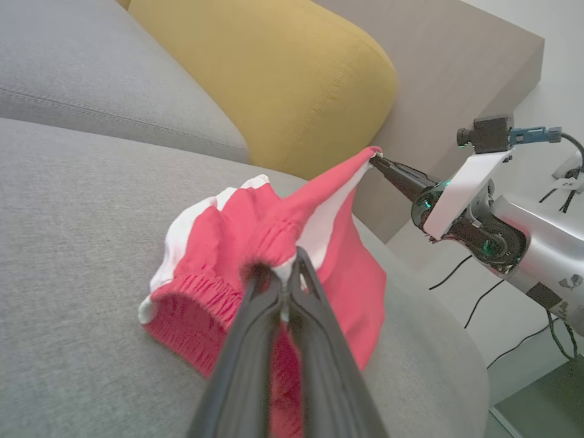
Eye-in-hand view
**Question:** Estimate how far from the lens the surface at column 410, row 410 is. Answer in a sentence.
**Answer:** The surface at column 410, row 410 sits about 0.251 m away.

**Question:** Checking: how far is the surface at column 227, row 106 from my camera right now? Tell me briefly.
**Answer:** 0.764 m.

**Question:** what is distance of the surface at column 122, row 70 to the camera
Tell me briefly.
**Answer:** Somewhere near 0.560 m.

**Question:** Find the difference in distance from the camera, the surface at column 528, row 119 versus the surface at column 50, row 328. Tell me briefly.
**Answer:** Roughly 0.733 m.

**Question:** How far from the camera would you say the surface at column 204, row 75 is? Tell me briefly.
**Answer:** Depth: 0.820 m.

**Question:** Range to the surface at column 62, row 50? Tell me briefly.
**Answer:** 0.471 m, roughly.

